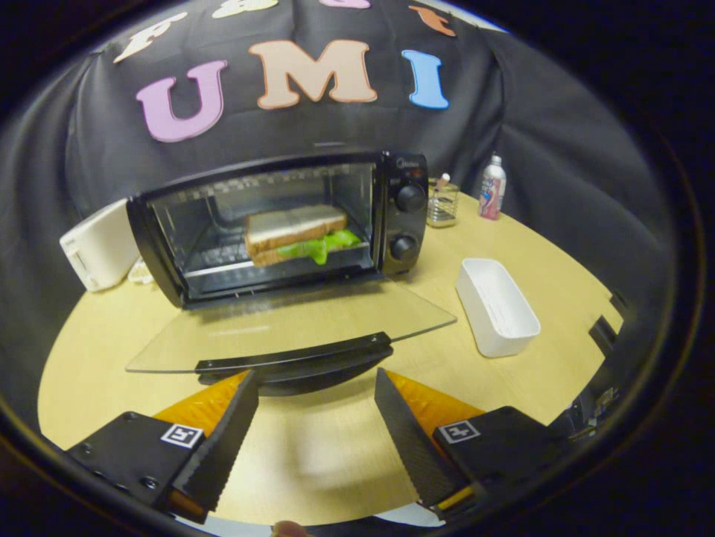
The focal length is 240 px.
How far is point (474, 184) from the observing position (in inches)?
36.03

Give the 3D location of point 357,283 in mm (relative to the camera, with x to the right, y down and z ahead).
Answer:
(0, 22, 326)

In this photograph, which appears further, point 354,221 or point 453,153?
point 453,153

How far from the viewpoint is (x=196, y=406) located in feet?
0.25

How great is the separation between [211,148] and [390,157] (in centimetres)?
58.7

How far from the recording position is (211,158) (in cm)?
54.2

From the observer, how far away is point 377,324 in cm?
26.9

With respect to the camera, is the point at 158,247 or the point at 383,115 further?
the point at 383,115

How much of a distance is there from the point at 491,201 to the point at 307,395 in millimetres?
660

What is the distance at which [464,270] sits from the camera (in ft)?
1.00

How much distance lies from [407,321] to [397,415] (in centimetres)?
18.2

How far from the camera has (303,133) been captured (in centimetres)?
59.3

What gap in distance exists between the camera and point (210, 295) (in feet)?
0.87

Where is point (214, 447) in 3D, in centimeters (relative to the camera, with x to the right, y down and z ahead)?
(-4.7, 7.2, 5.1)

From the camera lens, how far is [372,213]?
278mm

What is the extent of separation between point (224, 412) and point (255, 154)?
2.350 feet

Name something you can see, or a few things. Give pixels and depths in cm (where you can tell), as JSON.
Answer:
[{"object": "pale wooden table", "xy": [547, 358]}, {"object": "white appliance", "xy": [99, 245]}, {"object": "white rectangular tray", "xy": [497, 308], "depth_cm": 29.8}, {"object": "white bottle", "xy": [493, 188], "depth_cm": 54.8}, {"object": "toaster oven", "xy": [285, 223], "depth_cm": 27.5}, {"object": "small clear jar", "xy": [443, 202]}]

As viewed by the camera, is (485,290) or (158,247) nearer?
(158,247)
